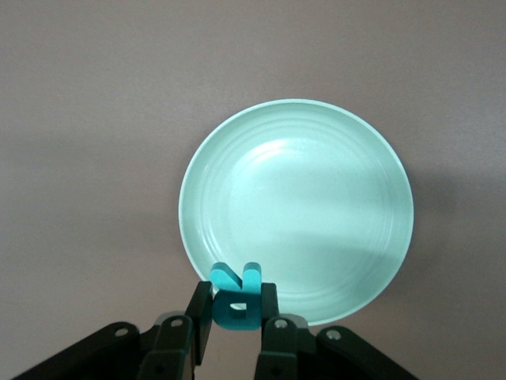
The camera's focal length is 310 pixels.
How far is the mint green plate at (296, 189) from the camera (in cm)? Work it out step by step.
Actual size ≈ 19.7 cm
Opposite edges: (192, 159), (406, 250)
Size in pixels = √((406 − 192)² + (250 − 159)²) = 233 px
Depth = focal length × actual size ÷ size in pixels = 310 × 19.7 ÷ 233 = 26.2 cm
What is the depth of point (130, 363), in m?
0.106
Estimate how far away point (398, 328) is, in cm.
29.1
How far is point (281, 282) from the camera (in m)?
0.294
